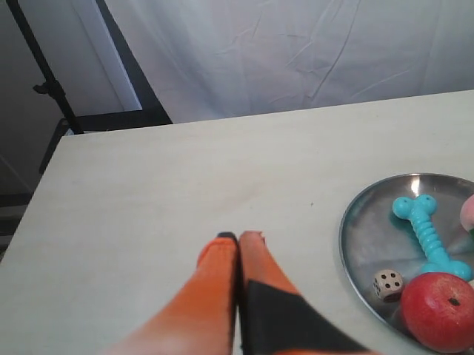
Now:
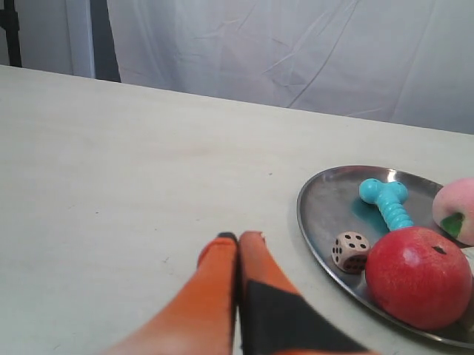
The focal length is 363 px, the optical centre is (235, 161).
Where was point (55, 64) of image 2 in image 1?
[97, 89]
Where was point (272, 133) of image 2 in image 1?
[307, 149]
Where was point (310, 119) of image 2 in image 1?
[340, 117]
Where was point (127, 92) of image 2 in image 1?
[172, 137]
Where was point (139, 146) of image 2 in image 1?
[198, 202]
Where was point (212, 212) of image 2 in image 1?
hidden
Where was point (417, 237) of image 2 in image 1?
[436, 290]
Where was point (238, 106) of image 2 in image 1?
[270, 122]
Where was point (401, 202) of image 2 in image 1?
[431, 217]
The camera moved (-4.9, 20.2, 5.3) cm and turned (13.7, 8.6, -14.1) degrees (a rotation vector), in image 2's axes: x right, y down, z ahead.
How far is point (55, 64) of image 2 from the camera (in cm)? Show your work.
Same point in image 1: (97, 89)
Lens distortion: small
With the camera's turn undone = (97, 89) rotated by (-13.7, -8.6, 14.1) degrees = (49, 135)
Disparity in y = 135 - 64 = 71 px
Pixels from centre = 135 - 161 = -26 px
Depth = (focal length * move down - pixels from centre * move ahead) / disparity = (363 * 20.2 - (-26) * 5.3) / 71 = (7332.6 - (-137.8)) / 71 = 7470.4 / 71 = 105.2 cm
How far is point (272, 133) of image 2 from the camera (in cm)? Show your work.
Same point in image 1: (307, 149)
Lens distortion: small
With the camera's turn undone = (307, 149) rotated by (-13.7, -8.6, 14.1) degrees = (243, 247)
Disparity in y = 247 - 133 = 114 px
Pixels from centre = 247 - 161 = 86 px
Depth = (focal length * move down - pixels from centre * move ahead) / disparity = (363 * 20.2 - 86 * 5.3) / 114 = (7332.6 - 455.8) / 114 = 6876.8 / 114 = 60.3 cm
